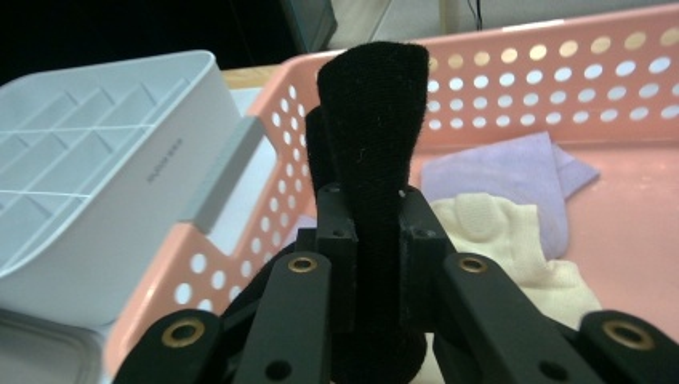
Say the depth of the point at column 463, row 349. Answer: 6.7 cm
Going by depth from the camera, is the point at column 40, row 223 the nearer one relative to the point at column 370, row 39? (yes/no) Answer: yes
Let me know the depth of the point at column 413, row 55. Answer: 8.1 cm
